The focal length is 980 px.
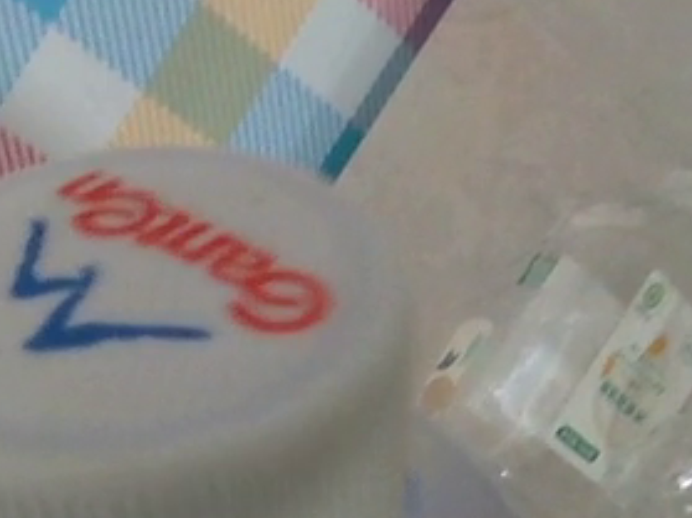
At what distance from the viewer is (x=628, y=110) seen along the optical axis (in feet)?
1.973

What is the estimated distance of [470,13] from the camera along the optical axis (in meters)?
0.802

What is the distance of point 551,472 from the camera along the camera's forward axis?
1.418 ft

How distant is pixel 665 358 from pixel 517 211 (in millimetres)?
204

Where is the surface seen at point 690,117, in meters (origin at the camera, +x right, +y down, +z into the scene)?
(0.184, -0.075, 0.561)

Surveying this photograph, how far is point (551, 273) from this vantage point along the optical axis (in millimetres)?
456

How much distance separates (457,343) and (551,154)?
17.9 cm

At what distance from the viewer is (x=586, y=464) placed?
42.9 centimetres

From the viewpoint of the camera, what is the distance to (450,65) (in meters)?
0.782

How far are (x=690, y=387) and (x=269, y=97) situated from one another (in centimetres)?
49.1

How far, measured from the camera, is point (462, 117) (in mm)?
731

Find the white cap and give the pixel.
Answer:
(127,405)

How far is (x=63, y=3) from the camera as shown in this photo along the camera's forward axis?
749mm

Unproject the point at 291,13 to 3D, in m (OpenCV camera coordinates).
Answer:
(-0.048, -0.205, 0.844)
